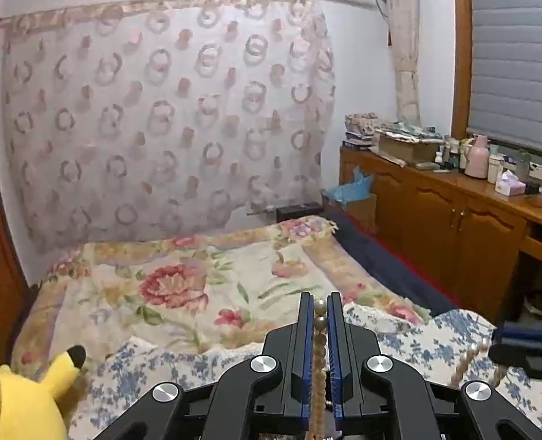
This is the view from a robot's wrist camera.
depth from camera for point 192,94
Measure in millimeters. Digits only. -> 1858
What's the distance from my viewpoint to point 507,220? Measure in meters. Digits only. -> 1.134
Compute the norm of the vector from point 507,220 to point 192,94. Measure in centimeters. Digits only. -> 189.9
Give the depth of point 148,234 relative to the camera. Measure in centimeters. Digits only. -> 205.1
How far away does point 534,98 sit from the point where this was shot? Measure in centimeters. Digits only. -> 121.3
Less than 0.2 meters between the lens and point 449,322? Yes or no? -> No
